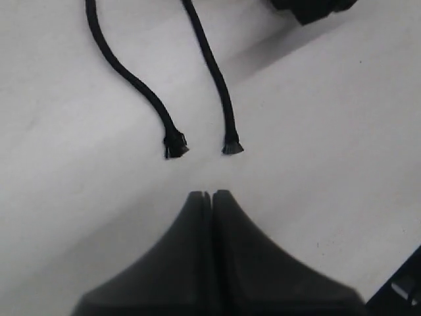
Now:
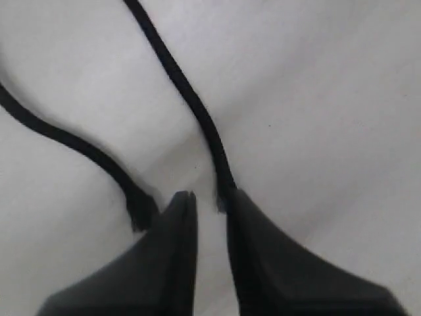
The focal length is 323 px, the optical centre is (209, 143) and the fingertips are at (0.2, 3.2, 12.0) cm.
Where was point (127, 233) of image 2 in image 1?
[161, 160]
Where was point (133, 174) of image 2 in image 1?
[173, 117]
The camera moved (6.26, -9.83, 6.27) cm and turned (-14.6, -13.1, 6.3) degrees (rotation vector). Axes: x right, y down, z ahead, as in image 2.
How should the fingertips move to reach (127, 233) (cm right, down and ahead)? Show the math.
Match in image 1: (161, 160)
Lens distortion: small
Corrected for the turn = (161, 160) rotated by (14.6, 13.1, -6.3) degrees = (233, 78)
Shift in y = 78 - 233 = -155 px
Pixels from centre = 78 - 143 = -65 px
Depth = (focal length * move down - pixels from centre * move ahead) / shift = (323 * (-9.83) - (-65) * 6.27) / (-155) = (-3175.09 - (-407.55)) / (-155) = -2767.54 / (-155) = 17.9 cm
Right of the camera = (x - centre x) * depth / focal length = (127 - 209) * 17.9 / 323 = -4.5 cm
Down from the camera = (y - centre y) * depth / focal length = (233 - 143) * 17.9 / 323 = 5.0 cm
Offset = (right, down, depth) - fingertips = (-4.5, 5.0, 17.9) - (0.2, 3.2, 12.0) = (-4.7, 1.8, 5.9) cm
Between the fingers? no
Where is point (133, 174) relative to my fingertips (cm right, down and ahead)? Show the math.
Match in image 1: (173, 117)
Lens distortion: small
Corrected for the turn = (173, 117) rotated by (14.6, 13.1, -6.3) degrees = (240, 31)
Shift in y = 31 - 174 = -143 px
Pixels from centre = 31 - 143 = -112 px
Depth = (focal length * move down - pixels from centre * move ahead) / shift = (323 * (-9.83) - (-112) * 6.27) / (-143) = (-3175.09 - (-702.24)) / (-143) = -2472.85 / (-143) = 17.3 cm
Right of the camera = (x - centre x) * depth / focal length = (133 - 209) * 17.3 / 323 = -4.1 cm
Down from the camera = (y - centre y) * depth / focal length = (174 - 143) * 17.3 / 323 = 1.7 cm
Offset = (right, down, depth) - fingertips = (-4.1, 1.7, 17.3) - (0.2, 3.2, 12.0) = (-4.3, -1.5, 5.3) cm
Between the fingers? no
